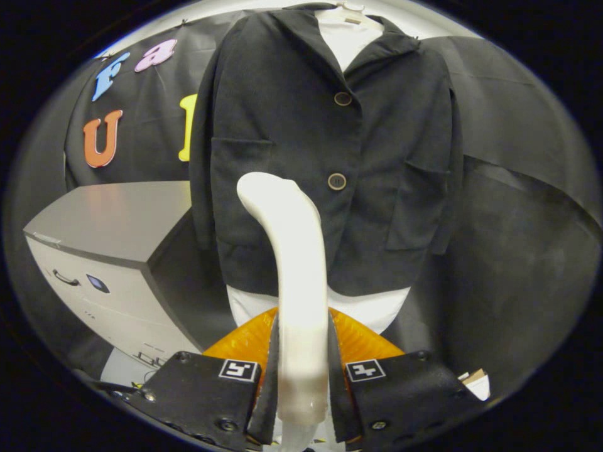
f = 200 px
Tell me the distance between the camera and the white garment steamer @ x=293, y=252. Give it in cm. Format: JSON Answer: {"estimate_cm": 11.8}
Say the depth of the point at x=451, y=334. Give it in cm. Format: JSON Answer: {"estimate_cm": 44.0}
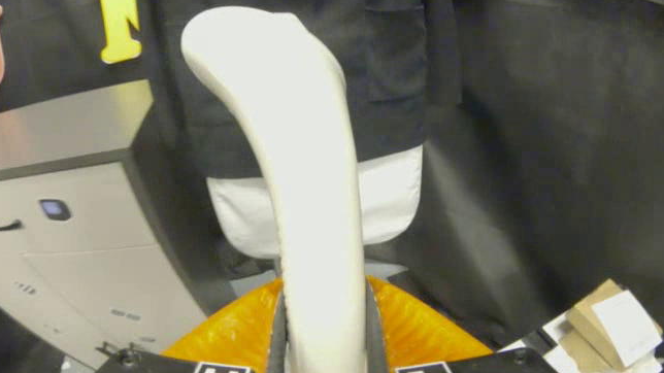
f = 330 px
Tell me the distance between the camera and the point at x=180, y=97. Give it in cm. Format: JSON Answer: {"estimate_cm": 35.9}
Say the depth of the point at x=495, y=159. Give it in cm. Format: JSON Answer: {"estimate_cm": 68.5}
